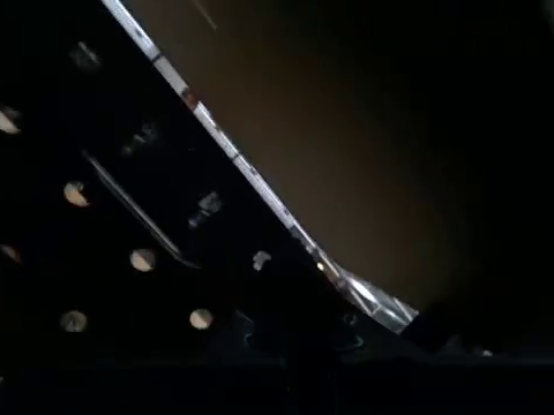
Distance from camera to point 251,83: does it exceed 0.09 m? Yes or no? yes
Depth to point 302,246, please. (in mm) 153 mm
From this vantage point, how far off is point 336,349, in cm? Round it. 6 cm
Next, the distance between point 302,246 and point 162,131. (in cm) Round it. 7 cm
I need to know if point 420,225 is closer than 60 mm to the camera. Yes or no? no
